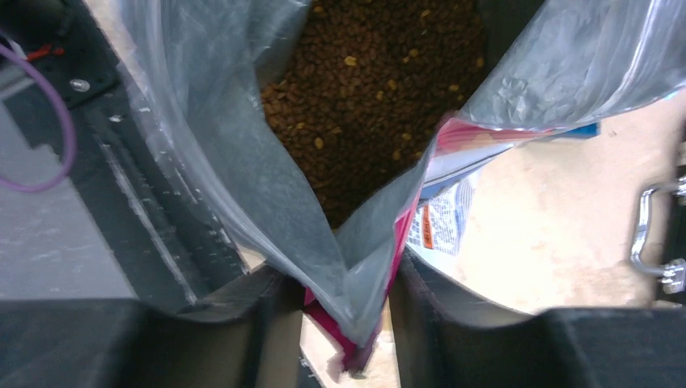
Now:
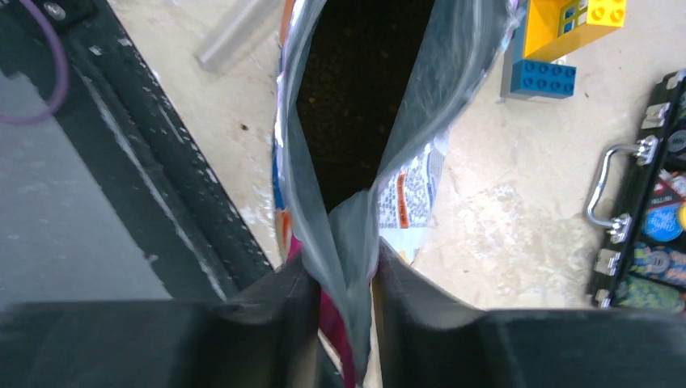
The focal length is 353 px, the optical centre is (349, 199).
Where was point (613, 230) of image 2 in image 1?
[666, 279]
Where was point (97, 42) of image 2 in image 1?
[117, 110]
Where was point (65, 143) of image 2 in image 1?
[81, 208]
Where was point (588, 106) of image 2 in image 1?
[617, 145]
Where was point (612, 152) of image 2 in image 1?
[653, 191]
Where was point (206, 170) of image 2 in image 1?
[220, 231]
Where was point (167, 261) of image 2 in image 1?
hidden
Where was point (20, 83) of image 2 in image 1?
[42, 153]
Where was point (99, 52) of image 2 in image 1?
[118, 119]
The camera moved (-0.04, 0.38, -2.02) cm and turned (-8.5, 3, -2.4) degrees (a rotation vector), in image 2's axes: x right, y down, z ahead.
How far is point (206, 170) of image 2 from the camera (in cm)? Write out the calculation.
In image 1: (220, 231)
Lens distortion: small
Without the rotation = (220, 231) rotated by (8.5, -3, 2.4) degrees = (199, 173)
Shift in x = 199 - 206 = -7 px, too small to triangulate
Estimated depth ≈ 39.1 cm
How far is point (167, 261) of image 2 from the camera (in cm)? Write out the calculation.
In image 1: hidden, so can't triangulate
Estimated depth ≈ 38.9 cm
